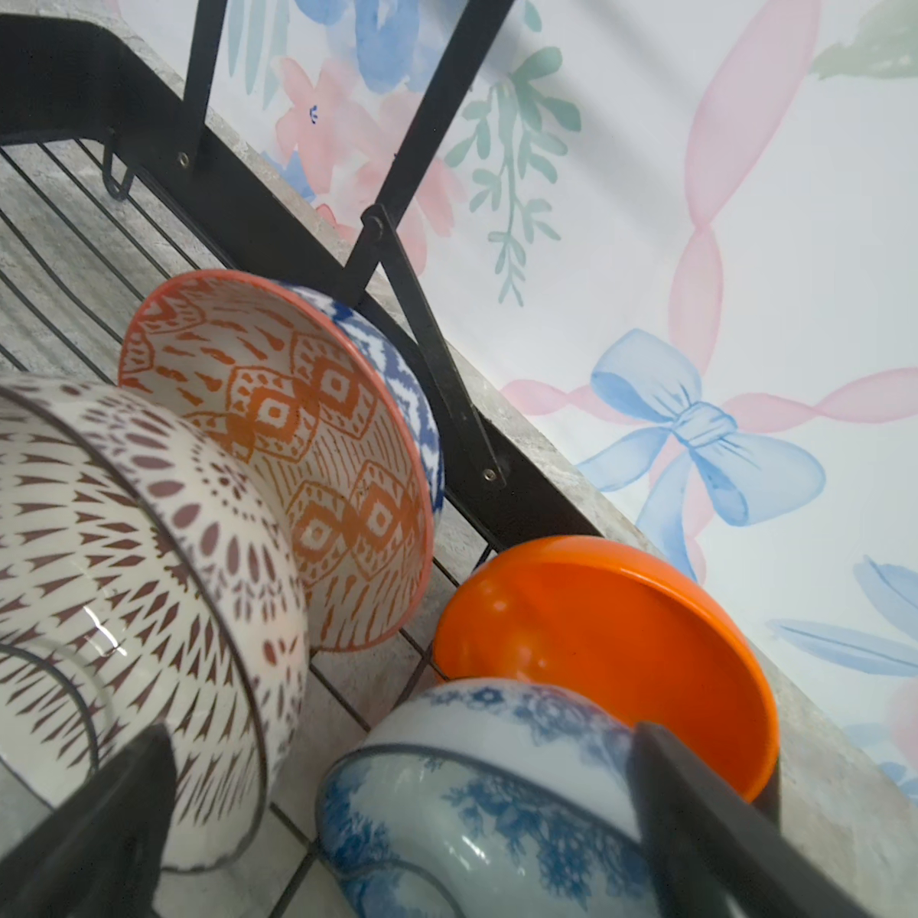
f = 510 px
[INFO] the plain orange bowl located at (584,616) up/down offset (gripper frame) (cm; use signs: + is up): -4.0
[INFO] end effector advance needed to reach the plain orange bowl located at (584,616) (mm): 76
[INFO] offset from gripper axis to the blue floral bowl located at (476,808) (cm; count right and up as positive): 2.7, -9.5
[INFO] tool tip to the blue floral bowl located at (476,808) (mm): 110
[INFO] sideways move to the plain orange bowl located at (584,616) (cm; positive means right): 6.5
